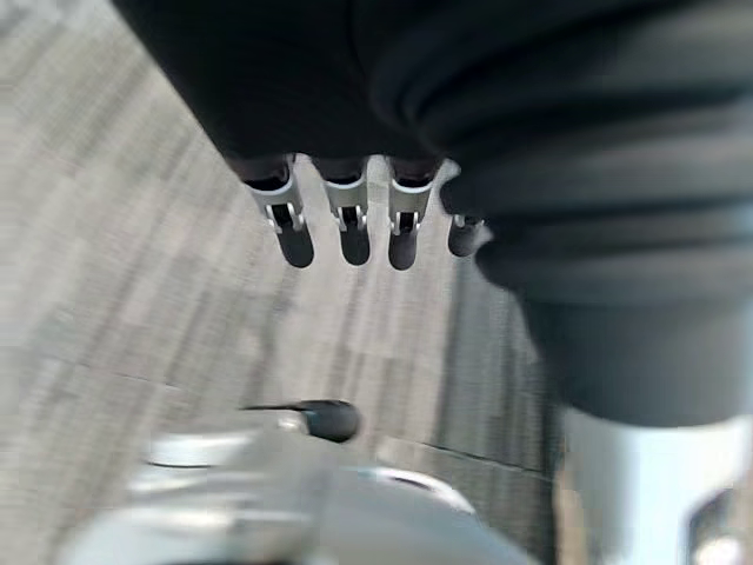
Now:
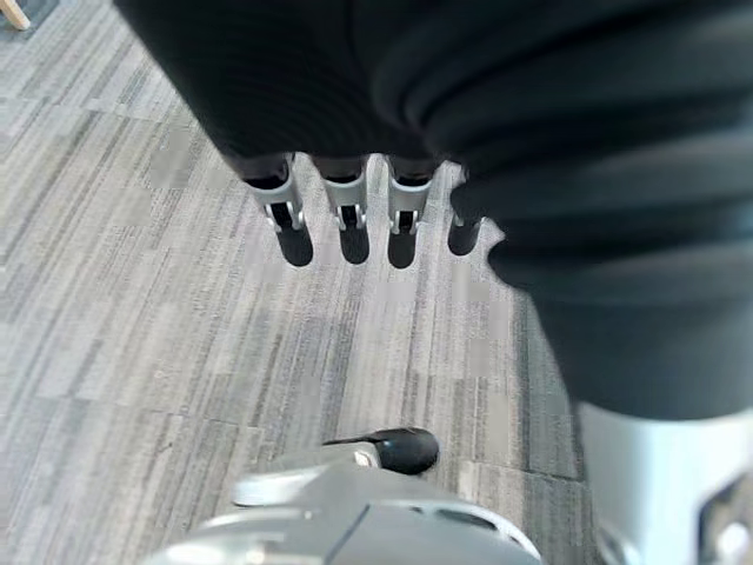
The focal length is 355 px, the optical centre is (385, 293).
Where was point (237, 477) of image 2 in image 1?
[148, 435]
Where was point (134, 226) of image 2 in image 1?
[53, 151]
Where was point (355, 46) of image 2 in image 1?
on the gripper
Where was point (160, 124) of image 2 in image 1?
[99, 43]
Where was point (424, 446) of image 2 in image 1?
[345, 419]
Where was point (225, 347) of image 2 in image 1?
[145, 299]
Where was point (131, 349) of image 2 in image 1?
[32, 287]
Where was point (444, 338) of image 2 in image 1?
[380, 317]
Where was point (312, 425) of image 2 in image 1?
[233, 390]
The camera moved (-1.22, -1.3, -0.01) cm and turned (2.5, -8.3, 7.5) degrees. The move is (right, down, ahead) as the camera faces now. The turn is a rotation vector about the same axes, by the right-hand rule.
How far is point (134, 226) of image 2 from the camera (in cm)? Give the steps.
Match in image 1: (53, 151)
Lens distortion: small
With the camera's turn undone = (53, 151) rotated by (-2.5, 8.3, -7.5) degrees = (130, 219)
Disparity in y = 219 - 226 = -7 px, too small to triangulate
Depth by eye ≈ 64.4 cm
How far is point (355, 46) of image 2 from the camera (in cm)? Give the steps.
Match in image 1: it moves with the camera, so can't triangulate
Depth by eye ≈ 5.8 cm
